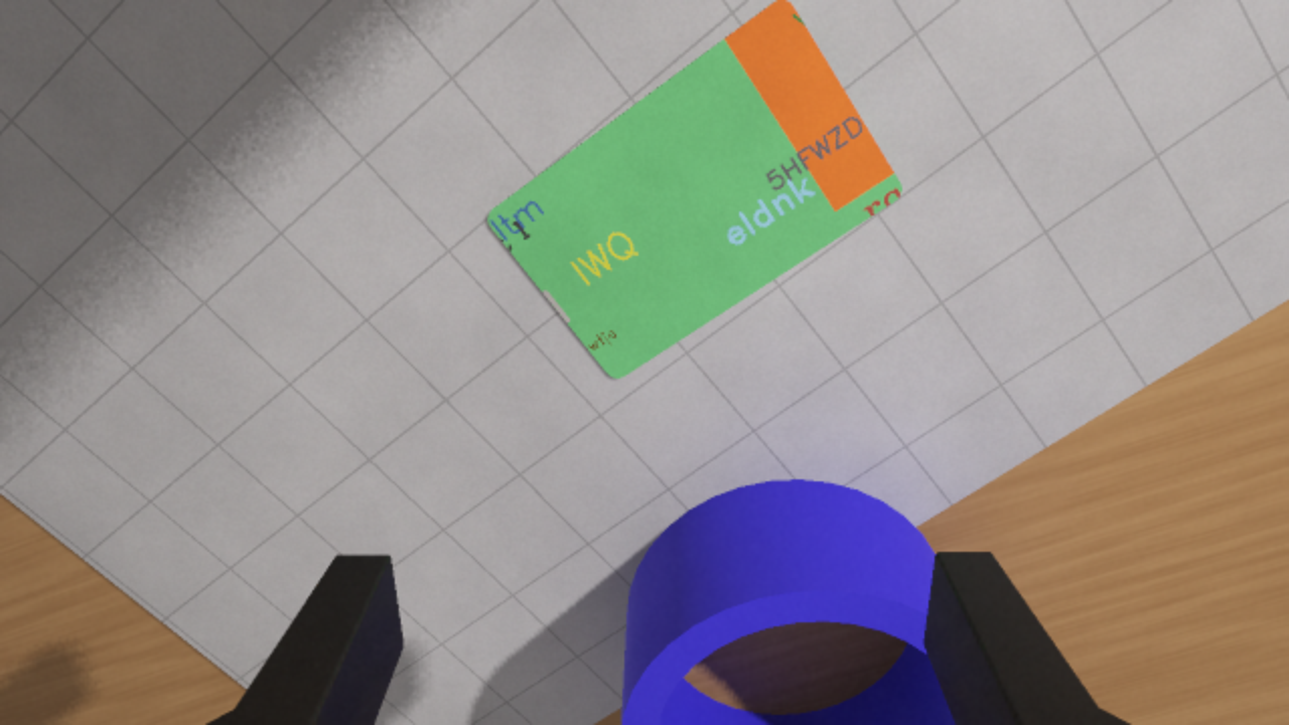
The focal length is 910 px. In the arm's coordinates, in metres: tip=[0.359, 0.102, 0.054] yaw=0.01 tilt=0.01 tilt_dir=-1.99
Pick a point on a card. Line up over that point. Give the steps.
Card: at (699, 194)
Spot straight below the gripper: (661, 325)
Offset right in the picture ≈ 0.009 m
Offset up in the picture ≈ 0.034 m
Picture right, in the arm's axes = (cos(yaw), sin(yaw)) = (cos(0.01), sin(0.01)) = (1.000, 0.010)
Picture up, in the arm's axes = (-sin(yaw), cos(yaw)) = (-0.010, 1.000)
Move = offset right × picture right + offset up × picture up = 0.009 × (1.000, 0.010) + 0.034 × (-0.010, 1.000) = (0.009, 0.034) m
Goal = tip + move = (0.359, 0.102) + (0.009, 0.034) = (0.368, 0.136) m
Length of the move = √(0.009² + 0.034²) = 0.035 m
Lined up already (within 0.02 m)? 0.035 ≥ 0.02, so no
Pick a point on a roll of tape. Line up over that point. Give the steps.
Roll of tape: at (778, 578)
Spot straight below the gripper: (661, 325)
Offset right in the picture ≈ 0.027 m
Offset up in the picture ≈ -0.046 m
Picture right, in the arm's axes = (cos(yaw), sin(yaw)) = (cos(0.01), sin(0.01)) = (1.000, 0.010)
Picture up, in the arm's axes = (-sin(yaw), cos(yaw)) = (-0.010, 1.000)
Move = offset right × picture right + offset up × picture up = 0.027 × (1.000, 0.010) + (-0.046) × (-0.010, 1.000) = (0.027, -0.046) m
Goal = tip + move = (0.359, 0.102) + (0.027, -0.046) = (0.386, 0.056) m
Length of the move = √(0.027² + (-0.046)²) = 0.053 m
Lined up already (within 0.02 m)? 0.053 ≥ 0.02, so no
